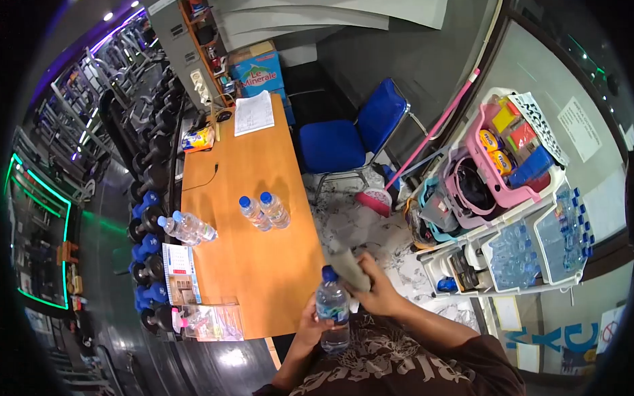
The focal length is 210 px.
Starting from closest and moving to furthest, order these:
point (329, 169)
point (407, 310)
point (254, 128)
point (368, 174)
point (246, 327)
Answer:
point (407, 310) < point (246, 327) < point (254, 128) < point (329, 169) < point (368, 174)

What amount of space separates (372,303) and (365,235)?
4.277ft

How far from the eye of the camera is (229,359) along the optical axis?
1242mm

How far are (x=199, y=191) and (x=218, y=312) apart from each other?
0.56m

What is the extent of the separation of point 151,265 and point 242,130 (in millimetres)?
804

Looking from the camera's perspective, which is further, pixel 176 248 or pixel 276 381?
pixel 176 248

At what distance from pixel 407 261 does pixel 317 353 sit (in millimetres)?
1307

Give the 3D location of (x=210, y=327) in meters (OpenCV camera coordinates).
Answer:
(-0.432, 0.514, 0.632)

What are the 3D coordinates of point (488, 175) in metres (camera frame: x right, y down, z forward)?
(0.624, -0.083, 0.568)

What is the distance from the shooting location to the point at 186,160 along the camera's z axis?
98.9 cm

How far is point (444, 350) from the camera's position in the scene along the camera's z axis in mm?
270

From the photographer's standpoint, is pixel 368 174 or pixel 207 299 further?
pixel 368 174

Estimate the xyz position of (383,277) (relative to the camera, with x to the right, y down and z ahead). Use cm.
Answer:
(11.8, 14.3, 34.1)

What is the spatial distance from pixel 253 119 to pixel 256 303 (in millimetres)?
921

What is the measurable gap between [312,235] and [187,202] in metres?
0.63

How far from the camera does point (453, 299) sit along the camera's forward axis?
4.178 feet

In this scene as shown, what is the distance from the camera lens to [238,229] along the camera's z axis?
795 millimetres

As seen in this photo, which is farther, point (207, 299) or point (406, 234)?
point (406, 234)

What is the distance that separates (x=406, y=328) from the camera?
1.044 ft

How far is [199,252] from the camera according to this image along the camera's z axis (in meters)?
0.77

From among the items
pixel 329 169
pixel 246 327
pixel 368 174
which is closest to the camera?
pixel 246 327

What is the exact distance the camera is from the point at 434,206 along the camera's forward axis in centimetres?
107.6

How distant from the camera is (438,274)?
1375 mm
